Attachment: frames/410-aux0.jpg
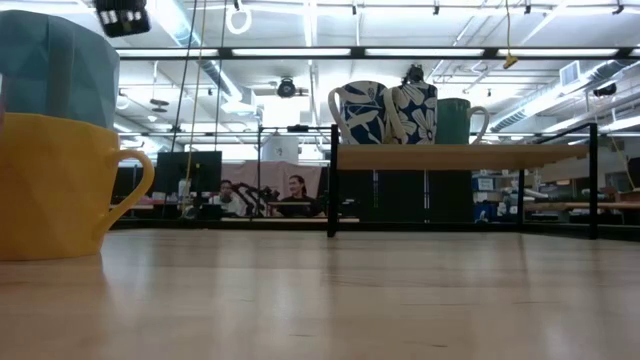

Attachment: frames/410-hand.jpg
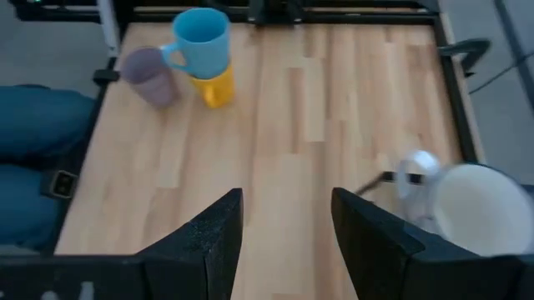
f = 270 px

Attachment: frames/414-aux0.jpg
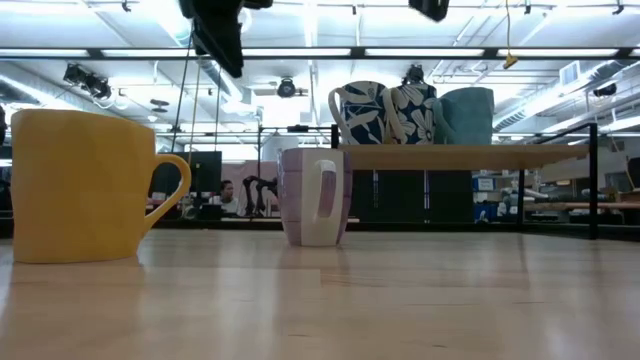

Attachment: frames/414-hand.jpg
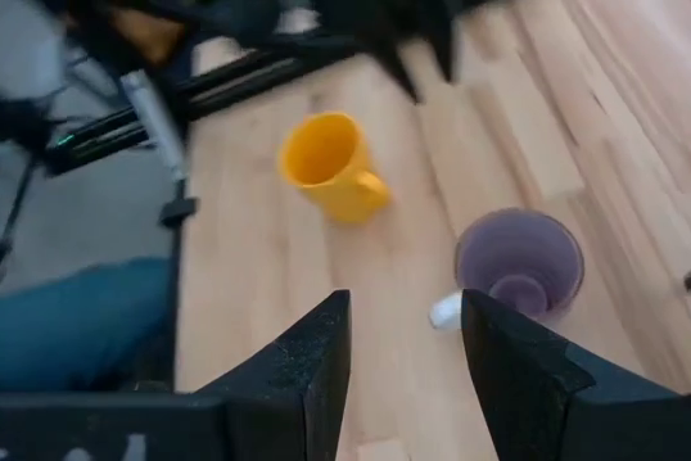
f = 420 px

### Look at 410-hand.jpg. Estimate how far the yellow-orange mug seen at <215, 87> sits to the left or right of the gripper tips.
Left by 0.099 m.

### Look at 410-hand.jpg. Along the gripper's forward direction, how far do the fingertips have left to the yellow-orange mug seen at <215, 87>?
0.409 m.

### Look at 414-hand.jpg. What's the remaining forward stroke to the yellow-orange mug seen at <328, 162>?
0.374 m.

